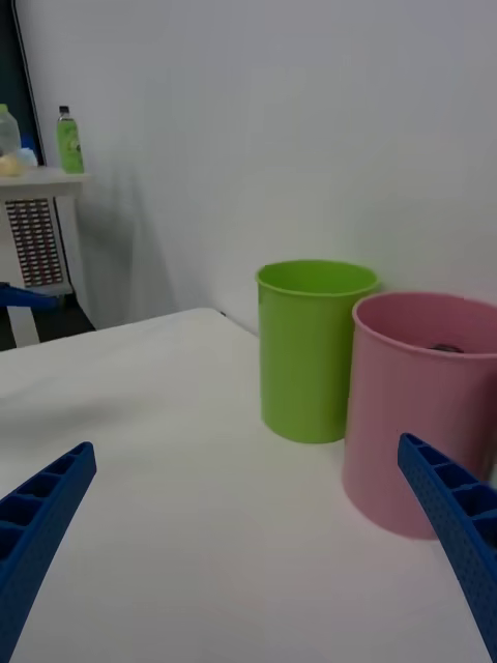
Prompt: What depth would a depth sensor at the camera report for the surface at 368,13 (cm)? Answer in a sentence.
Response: From where the picture was taken, the surface at 368,13 is about 50 centimeters away.

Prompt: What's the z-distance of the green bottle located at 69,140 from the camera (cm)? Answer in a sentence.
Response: Relative to the camera, the green bottle located at 69,140 sits at a depth of 131 centimeters.

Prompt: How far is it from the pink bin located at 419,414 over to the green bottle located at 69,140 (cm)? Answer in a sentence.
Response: Measured point to point, the pink bin located at 419,414 and the green bottle located at 69,140 are 138 centimeters apart.

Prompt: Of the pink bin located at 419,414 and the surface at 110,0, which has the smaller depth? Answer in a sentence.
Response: Of the pink bin located at 419,414 and the surface at 110,0, the lower depth value goes to the pink bin located at 419,414.

